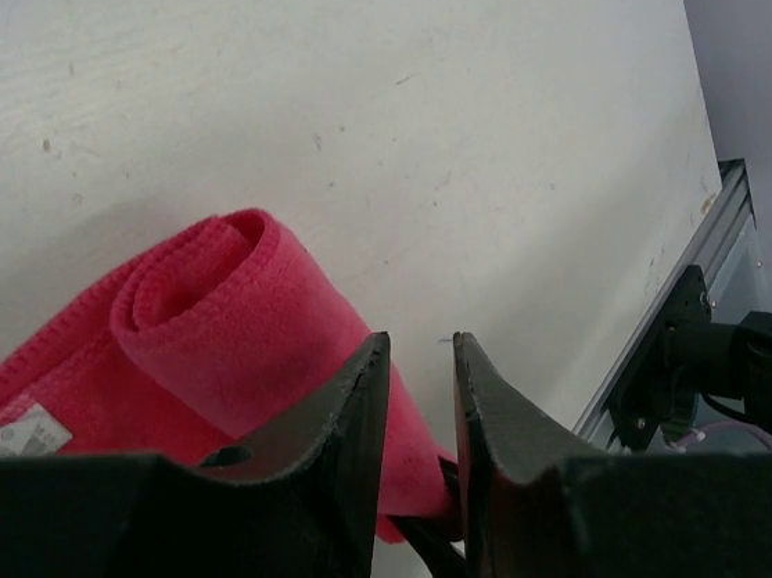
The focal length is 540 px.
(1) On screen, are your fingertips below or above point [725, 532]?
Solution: above
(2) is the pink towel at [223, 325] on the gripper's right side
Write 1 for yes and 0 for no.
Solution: 0
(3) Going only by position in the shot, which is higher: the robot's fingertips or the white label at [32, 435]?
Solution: the robot's fingertips
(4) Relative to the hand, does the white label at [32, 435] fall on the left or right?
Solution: left
